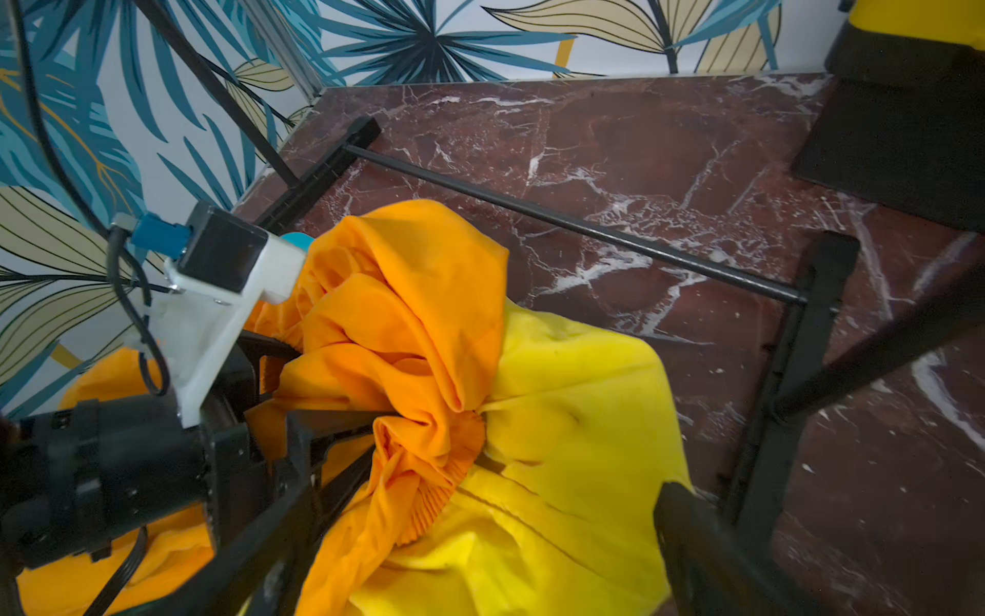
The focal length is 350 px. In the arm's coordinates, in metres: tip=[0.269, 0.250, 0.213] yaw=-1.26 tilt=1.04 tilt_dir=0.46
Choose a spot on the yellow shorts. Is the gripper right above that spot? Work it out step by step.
Yellow shorts: at (575, 383)
Where the gripper would land: (534, 519)
Offset right in the image ~ 0.029 m
Offset up in the image ~ 0.062 m
Image right, in the arm's axes = (cos(yaw), sin(yaw)) = (cos(-1.26), sin(-1.26)) = (0.306, -0.952)
Image up, in the arm's axes = (-sin(yaw), cos(yaw)) = (0.952, 0.306)
Move = offset right * image right + offset up * image up = 0.029 * (0.306, -0.952) + 0.062 * (0.952, 0.306) = (0.068, -0.009) m
New position = tip + move = (0.269, 0.250) + (0.068, -0.009) = (0.337, 0.241) m
Length of the move = sqrt(0.068**2 + (-0.009)**2) = 0.069 m
Lined up (within 0.02 m)? 0.069 >= 0.02, so no
